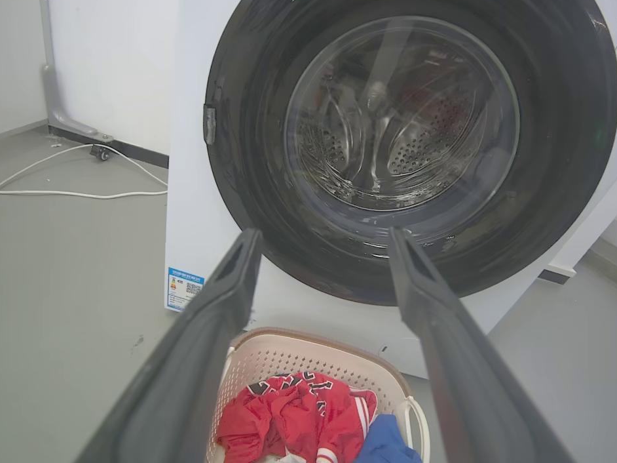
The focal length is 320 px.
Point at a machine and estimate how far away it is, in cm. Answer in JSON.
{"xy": [438, 113], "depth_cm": 43.3}
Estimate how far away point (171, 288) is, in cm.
61.5
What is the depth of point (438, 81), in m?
0.405
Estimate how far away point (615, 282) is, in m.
1.415
